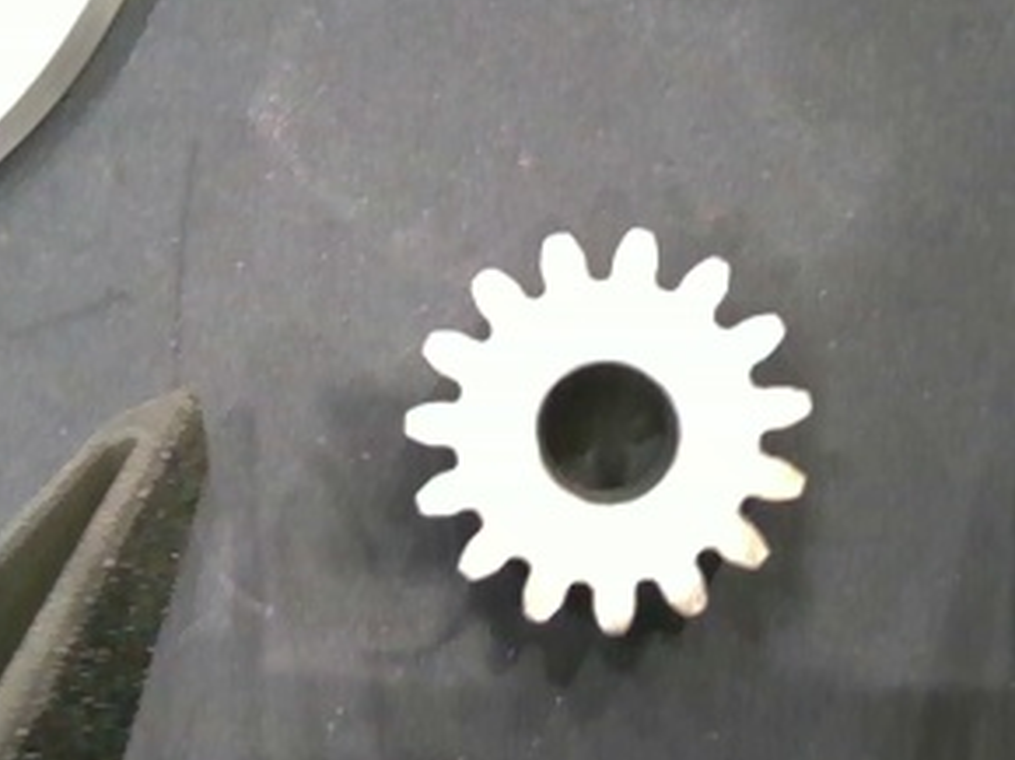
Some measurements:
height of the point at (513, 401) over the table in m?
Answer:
0.023 m
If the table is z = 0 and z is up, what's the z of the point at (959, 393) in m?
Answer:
0.000 m
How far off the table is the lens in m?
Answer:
0.144 m
